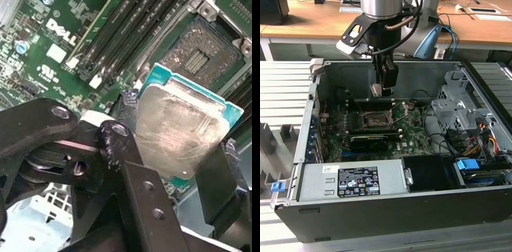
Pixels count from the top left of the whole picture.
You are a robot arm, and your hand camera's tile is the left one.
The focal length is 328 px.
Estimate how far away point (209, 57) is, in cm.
26.9
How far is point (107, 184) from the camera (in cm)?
9.6
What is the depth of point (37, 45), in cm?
26.8
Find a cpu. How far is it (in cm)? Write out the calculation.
Location: (182, 135)
Edge pixels: (137, 107), (211, 148)
Apparent size = sqrt((211 - 137)^2 + (148 - 107)^2) = 85 px
Real size: about 3.9 cm
Distance from the camera = focal length * real size / apparent size = 328 * 3.9 / 85 = 15.0 cm
